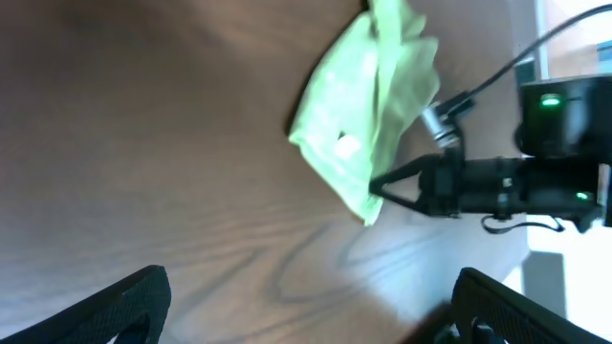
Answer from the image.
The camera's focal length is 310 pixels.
**Question:** Forward gap along the approach axis between gripper tips and the cloth at pixel 373,87? Measure in inches.
**Answer:** 12.5 inches

**Question:** Find the left/right offset of the cloth at pixel 373,87 relative to the tips of the gripper. Measure in inches.
**Answer:** Right: 3.1 inches

